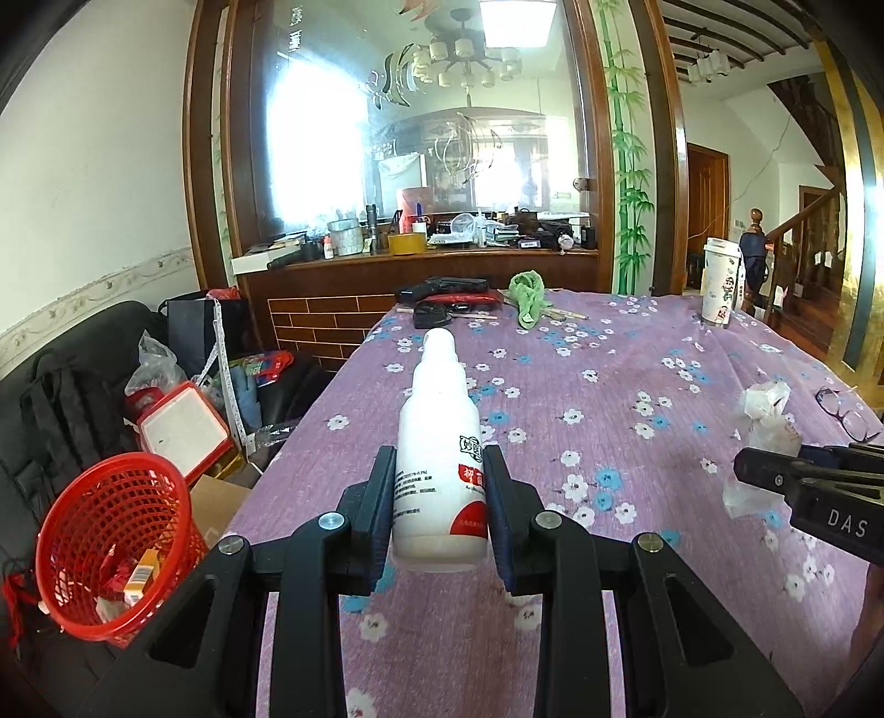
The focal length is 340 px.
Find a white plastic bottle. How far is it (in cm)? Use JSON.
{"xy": [438, 442], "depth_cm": 10.4}
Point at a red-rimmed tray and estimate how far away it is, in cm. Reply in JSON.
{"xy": [182, 426], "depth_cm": 64.9}
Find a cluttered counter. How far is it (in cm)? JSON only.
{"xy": [442, 266], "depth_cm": 88.1}
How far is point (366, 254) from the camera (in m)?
0.966
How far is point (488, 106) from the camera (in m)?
0.824
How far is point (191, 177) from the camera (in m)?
0.935
